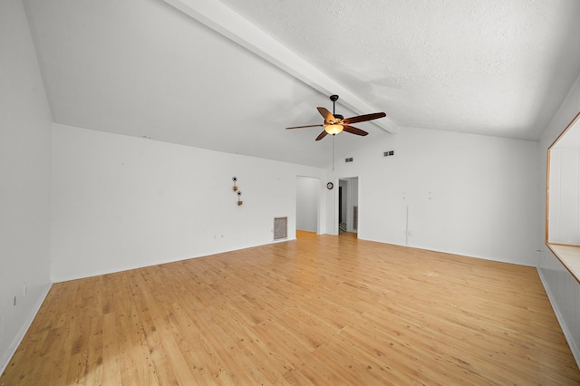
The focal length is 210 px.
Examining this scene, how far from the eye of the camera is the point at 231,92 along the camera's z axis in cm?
326

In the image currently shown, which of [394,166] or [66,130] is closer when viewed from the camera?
[66,130]

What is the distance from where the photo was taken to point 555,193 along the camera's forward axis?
2951 millimetres

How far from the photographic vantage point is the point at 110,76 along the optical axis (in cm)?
264

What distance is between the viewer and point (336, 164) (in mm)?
7305

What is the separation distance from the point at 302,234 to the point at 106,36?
6750mm

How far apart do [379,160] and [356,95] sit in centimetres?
292

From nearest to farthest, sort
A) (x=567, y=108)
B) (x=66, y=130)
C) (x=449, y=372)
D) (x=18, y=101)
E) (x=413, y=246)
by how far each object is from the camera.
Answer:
(x=449, y=372), (x=18, y=101), (x=567, y=108), (x=66, y=130), (x=413, y=246)

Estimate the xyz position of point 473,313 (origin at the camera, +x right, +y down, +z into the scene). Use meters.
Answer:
(2.13, 1.40, 2.39)

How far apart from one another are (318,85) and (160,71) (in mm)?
2170

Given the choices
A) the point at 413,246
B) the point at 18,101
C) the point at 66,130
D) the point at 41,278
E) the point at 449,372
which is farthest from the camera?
the point at 413,246

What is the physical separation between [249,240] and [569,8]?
18.9ft

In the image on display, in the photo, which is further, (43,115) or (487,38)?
(43,115)

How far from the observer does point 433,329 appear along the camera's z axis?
6.86ft

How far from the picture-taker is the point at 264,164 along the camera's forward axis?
5965 mm

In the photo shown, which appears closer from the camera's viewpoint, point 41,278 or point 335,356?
point 335,356

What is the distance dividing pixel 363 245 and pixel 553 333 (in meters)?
3.82

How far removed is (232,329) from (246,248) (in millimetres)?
3439

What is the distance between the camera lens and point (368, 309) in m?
2.46

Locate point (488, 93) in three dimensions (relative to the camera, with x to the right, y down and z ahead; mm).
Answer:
(2628, -1311, 2719)

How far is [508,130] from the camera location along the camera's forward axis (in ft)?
12.9

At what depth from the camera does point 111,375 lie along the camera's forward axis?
152cm

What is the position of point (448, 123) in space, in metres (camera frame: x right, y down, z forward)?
(3.42, -1.50, 4.45)
